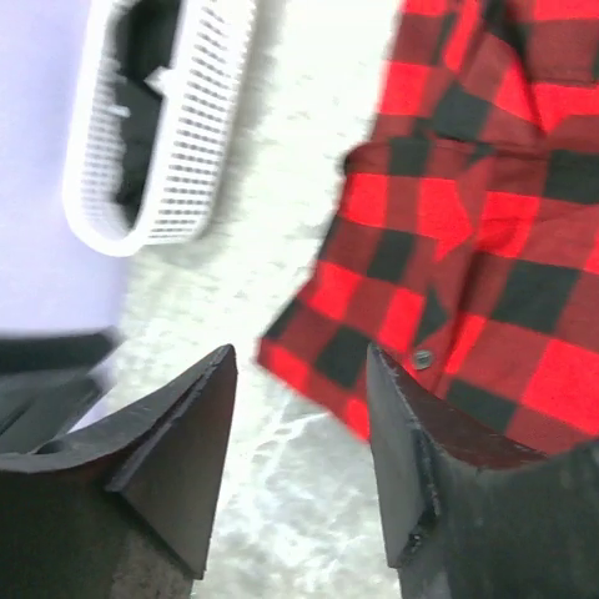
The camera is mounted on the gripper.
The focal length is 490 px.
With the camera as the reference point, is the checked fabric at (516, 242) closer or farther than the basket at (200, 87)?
closer
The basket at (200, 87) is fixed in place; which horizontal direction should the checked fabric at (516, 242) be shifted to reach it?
left
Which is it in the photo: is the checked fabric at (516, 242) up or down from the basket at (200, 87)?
down
